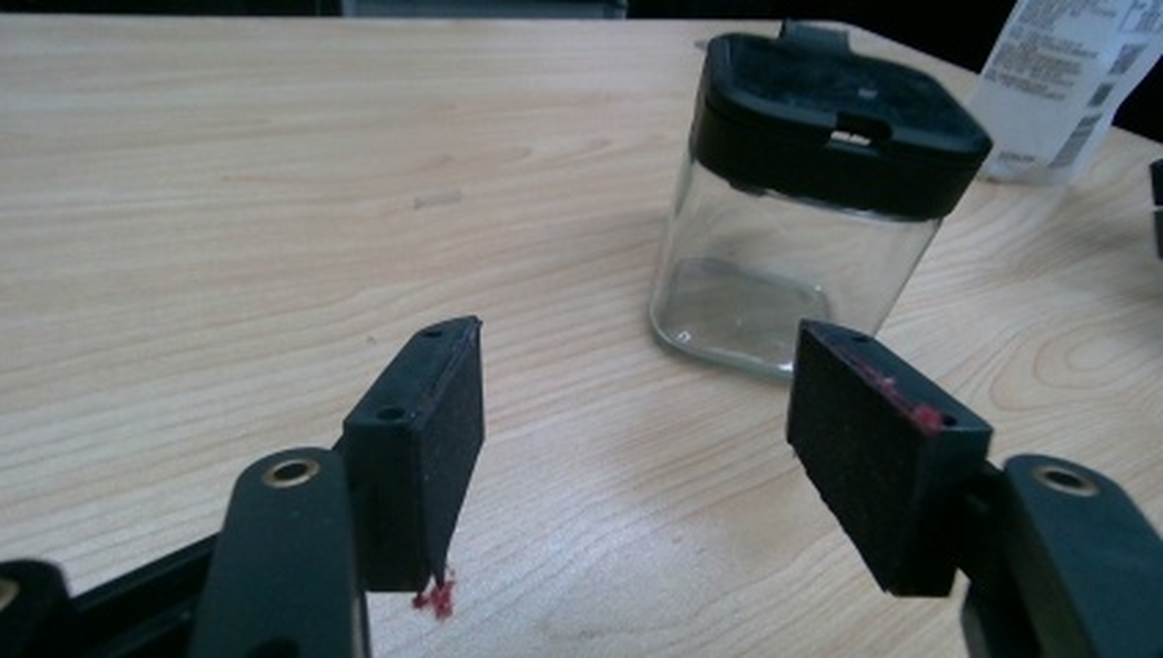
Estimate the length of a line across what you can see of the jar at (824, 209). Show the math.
True size ≈ 7.3 cm
Edges: (680, 177), (937, 234)
Apparent size = sqrt((937 - 680)^2 + (234 - 177)^2) = 263 px
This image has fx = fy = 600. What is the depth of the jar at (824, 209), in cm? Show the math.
Distance = focal length * true size / apparent size = 600 * 7.3 / 263 = 16.7 cm
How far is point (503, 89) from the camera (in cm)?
37.0
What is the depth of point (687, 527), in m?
0.153
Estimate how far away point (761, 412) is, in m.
0.188
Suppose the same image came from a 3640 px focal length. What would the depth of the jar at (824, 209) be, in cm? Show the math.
Distance = focal length * true size / apparent size = 3640 * 7.3 / 263 = 101.0 cm
